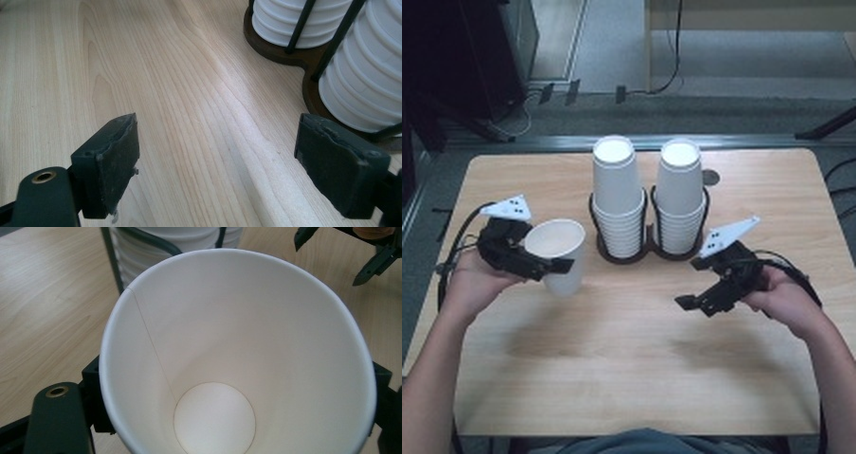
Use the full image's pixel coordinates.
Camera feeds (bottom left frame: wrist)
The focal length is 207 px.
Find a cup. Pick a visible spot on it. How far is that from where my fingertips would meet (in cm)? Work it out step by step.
Where the fingertips would meet: at (218, 354), depth ≈ 11.4 cm
Cup: at (237, 359), depth ≈ 12.5 cm
Ahead = object depth - fingertip depth = 12.5 - 11.4 = 1.1 cm
Right of the fingertips ≈ 1.2 cm
Down from the fingertips ≈ 0.4 cm
Straight-line distance = √(ahead² + right² + down²) = √(1.1² + 1.2² + 0.4²) = 1.7 cm
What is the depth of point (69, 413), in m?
0.06
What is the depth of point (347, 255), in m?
0.41
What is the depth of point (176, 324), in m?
0.10
